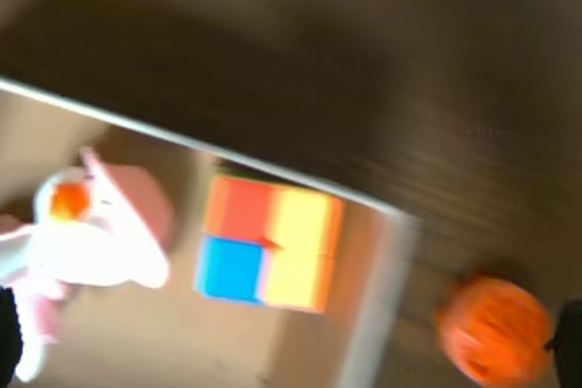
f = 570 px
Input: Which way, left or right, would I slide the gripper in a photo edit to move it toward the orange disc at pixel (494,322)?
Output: right
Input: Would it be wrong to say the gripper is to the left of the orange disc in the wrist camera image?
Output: no
